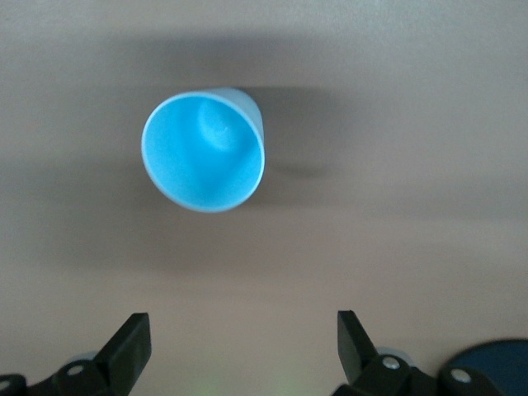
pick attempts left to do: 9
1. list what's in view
light blue cup, black gripper fingers, dark blue rounded object, pale surface
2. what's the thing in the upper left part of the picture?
It's a light blue cup.
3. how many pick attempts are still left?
There are 9 pick attempts left.
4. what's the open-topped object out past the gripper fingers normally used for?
holding drinks
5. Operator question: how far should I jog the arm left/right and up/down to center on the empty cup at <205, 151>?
4 centimetres to the left; 9 centimetres up.
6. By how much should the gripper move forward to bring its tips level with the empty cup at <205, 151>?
13 centimetres.
